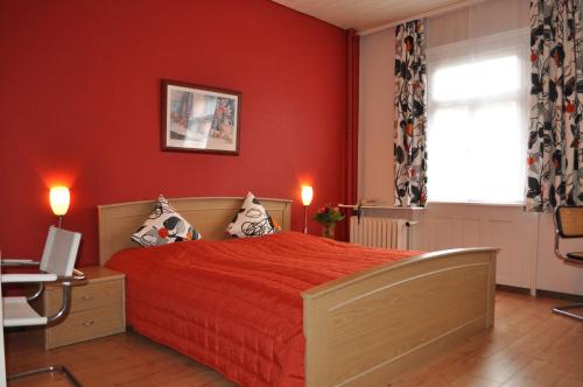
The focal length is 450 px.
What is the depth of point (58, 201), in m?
3.158
